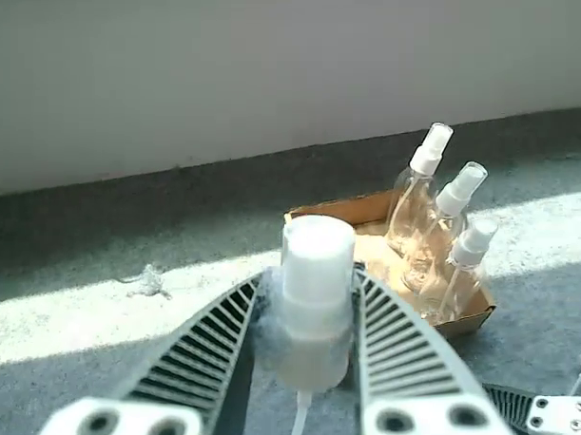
Pixel (578,339) sits 39 centimetres from the camera.
The camera depth at pixel (8,326) is 40 centimetres.
Judging by eye, pixel (416,179) is 39 centimetres from the camera.
